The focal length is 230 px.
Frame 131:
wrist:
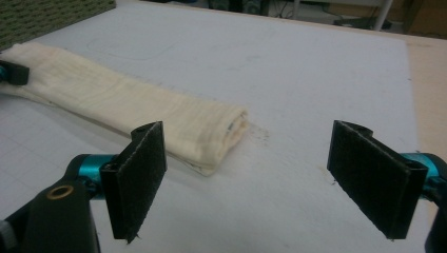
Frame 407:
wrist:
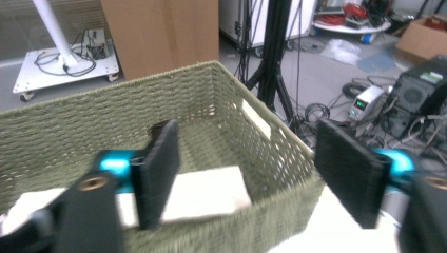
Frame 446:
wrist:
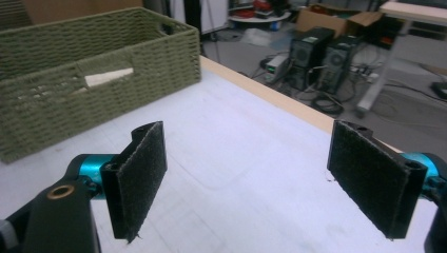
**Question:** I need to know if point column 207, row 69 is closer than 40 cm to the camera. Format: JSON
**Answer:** {"answer": false}

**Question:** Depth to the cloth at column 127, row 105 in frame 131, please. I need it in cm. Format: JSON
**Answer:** {"answer_cm": 23.5}

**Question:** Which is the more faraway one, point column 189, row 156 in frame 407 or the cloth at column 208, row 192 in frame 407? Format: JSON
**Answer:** {"answer": "point column 189, row 156 in frame 407"}

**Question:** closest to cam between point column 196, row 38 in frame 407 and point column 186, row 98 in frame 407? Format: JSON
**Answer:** {"answer": "point column 186, row 98 in frame 407"}

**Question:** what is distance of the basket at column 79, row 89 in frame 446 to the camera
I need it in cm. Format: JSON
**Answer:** {"answer_cm": 37.3}

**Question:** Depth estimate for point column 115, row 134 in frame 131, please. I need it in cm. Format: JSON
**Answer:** {"answer_cm": 22.5}

